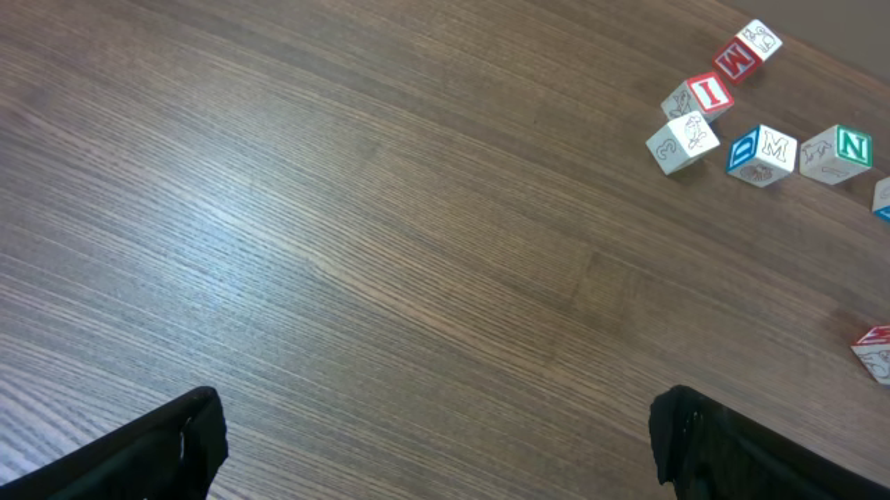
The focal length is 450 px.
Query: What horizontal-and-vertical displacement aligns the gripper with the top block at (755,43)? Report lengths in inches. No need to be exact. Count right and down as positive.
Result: (10, -3)
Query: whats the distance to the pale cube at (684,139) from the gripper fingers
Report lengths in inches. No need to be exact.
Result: 12
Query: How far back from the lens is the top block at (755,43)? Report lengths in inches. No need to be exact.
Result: 14
